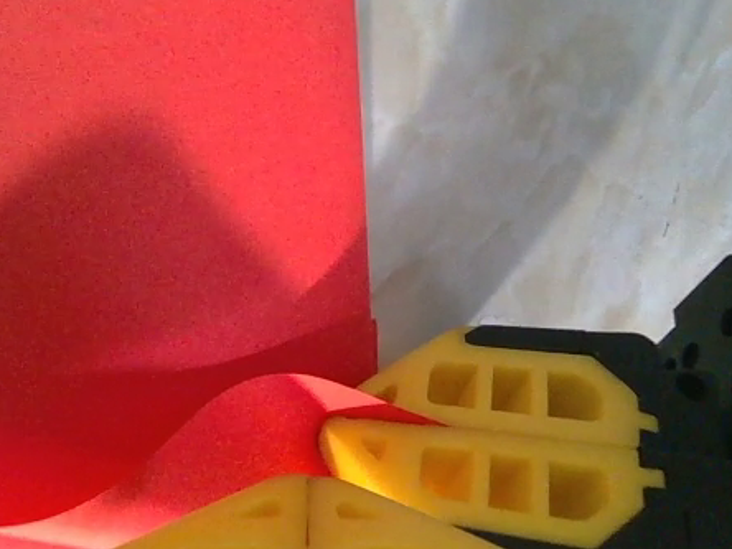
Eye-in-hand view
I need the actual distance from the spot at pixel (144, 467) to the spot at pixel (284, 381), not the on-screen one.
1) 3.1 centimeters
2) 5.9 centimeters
1)

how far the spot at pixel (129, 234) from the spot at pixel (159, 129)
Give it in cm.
1.8 centimeters

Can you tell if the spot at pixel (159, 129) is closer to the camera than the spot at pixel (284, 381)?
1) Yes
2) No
1)

